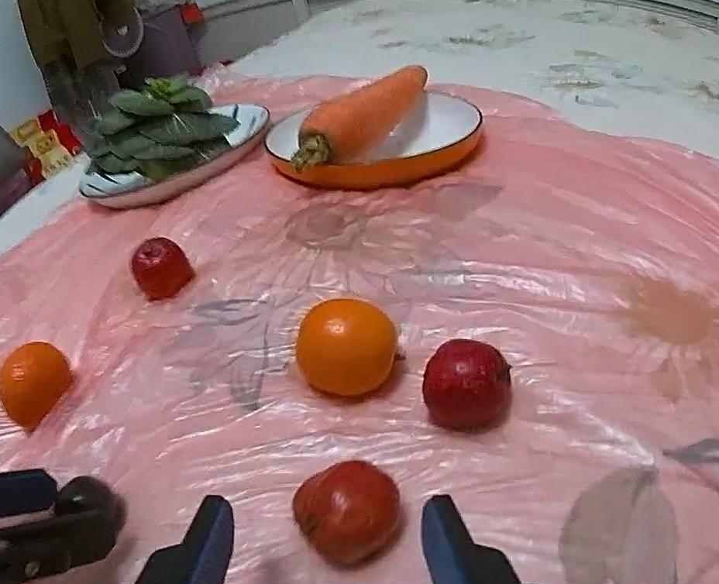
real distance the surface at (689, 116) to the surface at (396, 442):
46 centimetres
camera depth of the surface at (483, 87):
45 centimetres
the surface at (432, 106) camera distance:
39 centimetres
